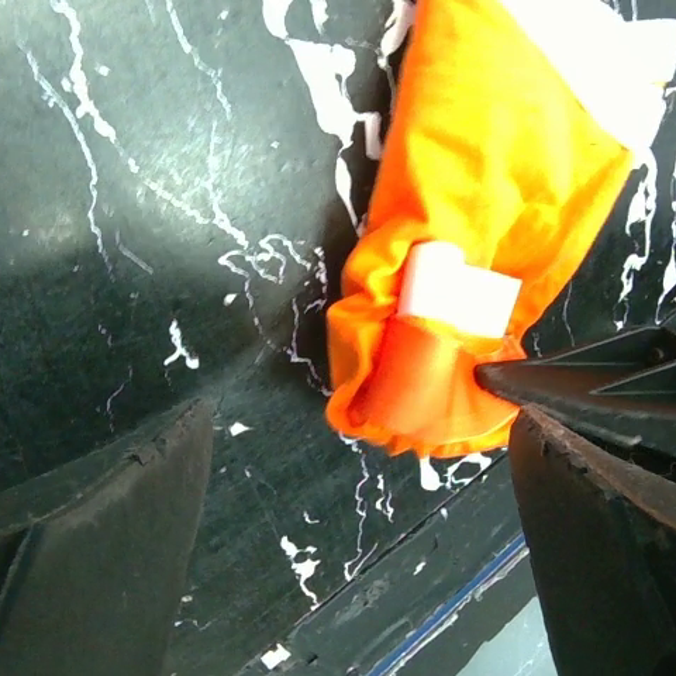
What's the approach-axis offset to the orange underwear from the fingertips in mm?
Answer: 64 millimetres
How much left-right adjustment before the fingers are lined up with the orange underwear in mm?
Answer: right by 35 millimetres
